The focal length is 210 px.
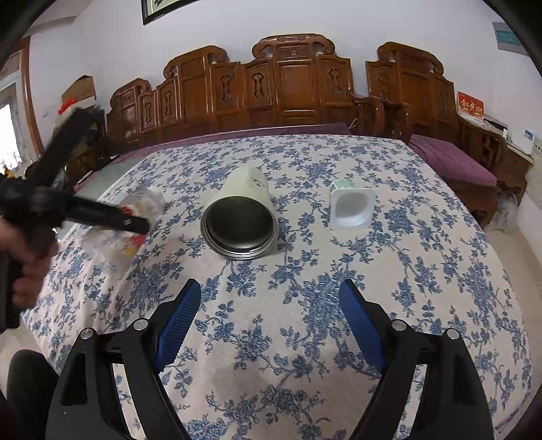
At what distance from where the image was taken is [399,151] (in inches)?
19.71

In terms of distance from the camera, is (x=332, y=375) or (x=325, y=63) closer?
(x=332, y=375)

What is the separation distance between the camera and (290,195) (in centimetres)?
36.5

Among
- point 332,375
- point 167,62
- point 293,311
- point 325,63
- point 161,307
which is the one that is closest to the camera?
point 161,307

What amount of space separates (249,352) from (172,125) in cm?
160.5

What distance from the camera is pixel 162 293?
0.759 ft

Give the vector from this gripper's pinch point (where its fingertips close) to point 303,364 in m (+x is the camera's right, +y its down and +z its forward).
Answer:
(0.029, 0.086, 0.029)

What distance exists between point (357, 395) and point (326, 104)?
1334mm

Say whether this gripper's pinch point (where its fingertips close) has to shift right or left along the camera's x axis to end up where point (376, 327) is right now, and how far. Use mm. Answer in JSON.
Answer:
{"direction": "right", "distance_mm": 44}

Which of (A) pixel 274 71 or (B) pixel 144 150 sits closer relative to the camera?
(A) pixel 274 71

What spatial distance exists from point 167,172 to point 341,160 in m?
0.477

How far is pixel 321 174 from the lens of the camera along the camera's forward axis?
41.6cm

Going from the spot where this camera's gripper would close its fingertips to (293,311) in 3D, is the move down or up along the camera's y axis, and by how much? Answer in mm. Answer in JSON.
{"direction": "down", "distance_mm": 49}

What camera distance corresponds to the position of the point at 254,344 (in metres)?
0.179

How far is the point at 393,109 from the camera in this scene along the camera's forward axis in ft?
2.108

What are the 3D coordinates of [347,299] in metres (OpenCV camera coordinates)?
(0.044, 0.040, 0.107)

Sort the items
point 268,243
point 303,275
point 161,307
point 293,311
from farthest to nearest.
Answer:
1. point 268,243
2. point 303,275
3. point 293,311
4. point 161,307

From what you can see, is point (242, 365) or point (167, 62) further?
point (167, 62)

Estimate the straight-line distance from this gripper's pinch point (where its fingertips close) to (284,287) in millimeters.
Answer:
102

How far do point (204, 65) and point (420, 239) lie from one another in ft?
5.071

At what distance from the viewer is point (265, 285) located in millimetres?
231

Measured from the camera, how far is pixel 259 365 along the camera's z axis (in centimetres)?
16.2

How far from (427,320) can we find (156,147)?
5.460 feet

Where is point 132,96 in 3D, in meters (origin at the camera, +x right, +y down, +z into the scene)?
(-1.166, -1.121, 1.213)

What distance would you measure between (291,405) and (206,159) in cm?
58.7

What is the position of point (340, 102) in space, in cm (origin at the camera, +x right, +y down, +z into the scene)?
(43.3, -76.5, 105.0)

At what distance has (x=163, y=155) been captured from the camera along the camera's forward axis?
680mm
